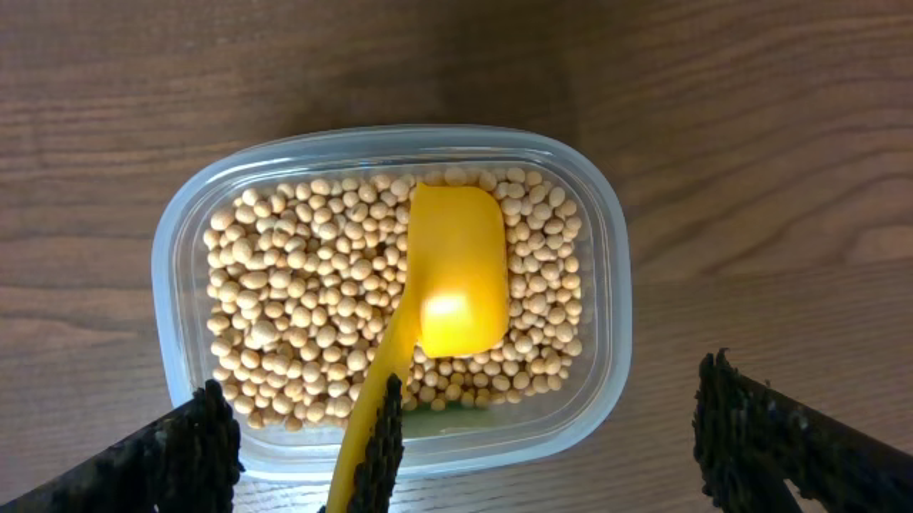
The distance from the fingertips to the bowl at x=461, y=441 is 78 mm.
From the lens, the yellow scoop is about 150 mm away.
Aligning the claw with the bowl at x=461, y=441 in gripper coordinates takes 3 mm right and 59 mm down.
